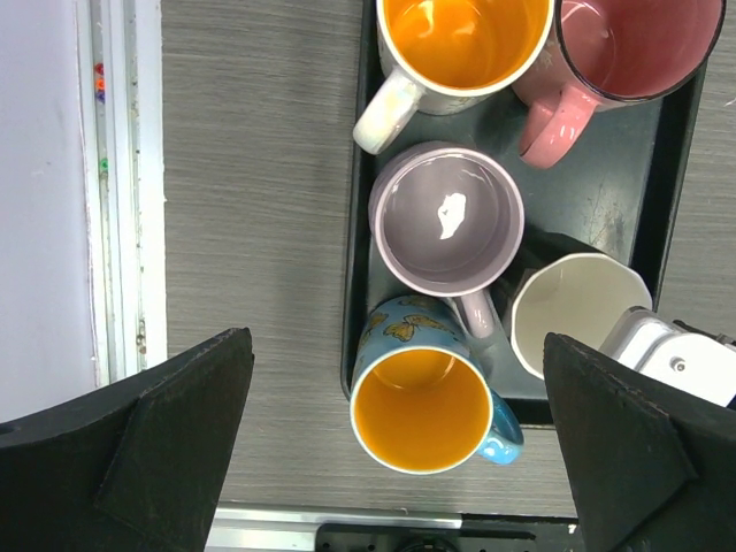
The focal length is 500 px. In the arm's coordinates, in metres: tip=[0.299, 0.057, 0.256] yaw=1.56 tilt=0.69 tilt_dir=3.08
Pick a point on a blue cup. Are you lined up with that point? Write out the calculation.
Blue cup: pixel (430, 416)
Spot straight below the gripper: (388, 261)
Error right in the picture ≈ 0.029 m
Error up in the picture ≈ -0.111 m
Picture right, in the arm's axes = (cos(yaw), sin(yaw)) = (cos(1.56), sin(1.56)) = (0.011, 1.000)
Picture up, in the arm's axes = (-sin(yaw), cos(yaw)) = (-1.000, 0.011)
Move = error right · picture right + error up · picture up = 0.029 · (0.011, 1.000) + (-0.111) · (-1.000, 0.011) = (0.111, 0.028) m
Goal = tip + move = (0.299, 0.057) + (0.111, 0.028) = (0.410, 0.085) m
Distance to move = √(0.111² + 0.028²) = 0.114 m
Lined up (within 0.02 m)? 0.114 ≥ 0.02, so no
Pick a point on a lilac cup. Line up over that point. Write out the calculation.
Lilac cup: pixel (446, 204)
Spot straight below the gripper: (388, 261)
Error right in the picture ≈ 0.046 m
Error up in the picture ≈ 0.031 m
Picture right, in the arm's axes = (cos(yaw), sin(yaw)) = (cos(1.56), sin(1.56)) = (0.011, 1.000)
Picture up, in the arm's axes = (-sin(yaw), cos(yaw)) = (-1.000, 0.011)
Move = error right · picture right + error up · picture up = 0.046 · (0.011, 1.000) + 0.031 · (-1.000, 0.011) = (-0.030, 0.046) m
Goal = tip + move = (0.299, 0.057) + (-0.030, 0.046) = (0.269, 0.103) m
Distance to move = √((-0.030)² + 0.046²) = 0.055 m
Lined up to begin with (within 0.02 m)? 0.055 ≥ 0.02, so no
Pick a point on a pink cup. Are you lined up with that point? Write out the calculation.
Pink cup: pixel (629, 46)
Spot straight below the gripper: (388, 261)
Error right in the picture ≈ 0.161 m
Error up in the picture ≈ 0.138 m
Picture right, in the arm's axes = (cos(yaw), sin(yaw)) = (cos(1.56), sin(1.56)) = (0.011, 1.000)
Picture up, in the arm's axes = (-sin(yaw), cos(yaw)) = (-1.000, 0.011)
Move = error right · picture right + error up · picture up = 0.161 · (0.011, 1.000) + 0.138 · (-1.000, 0.011) = (-0.136, 0.163) m
Goal = tip + move = (0.299, 0.057) + (-0.136, 0.163) = (0.163, 0.220) m
Distance to move = √((-0.136)² + 0.163²) = 0.212 m
Lined up (within 0.02 m)? 0.212 ≥ 0.02, so no
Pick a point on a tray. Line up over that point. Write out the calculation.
Tray: pixel (603, 200)
Spot straight below the gripper: (388, 261)
Error right in the picture ≈ 0.169 m
Error up in the picture ≈ 0.035 m
Picture right, in the arm's axes = (cos(yaw), sin(yaw)) = (cos(1.56), sin(1.56)) = (0.011, 1.000)
Picture up, in the arm's axes = (-sin(yaw), cos(yaw)) = (-1.000, 0.011)
Move = error right · picture right + error up · picture up = 0.169 · (0.011, 1.000) + 0.035 · (-1.000, 0.011) = (-0.033, 0.169) m
Goal = tip + move = (0.299, 0.057) + (-0.033, 0.169) = (0.266, 0.226) m
Distance to move = √((-0.033)² + 0.169²) = 0.172 m
Lined up to begin with (within 0.02 m)? 0.172 ≥ 0.02, so no
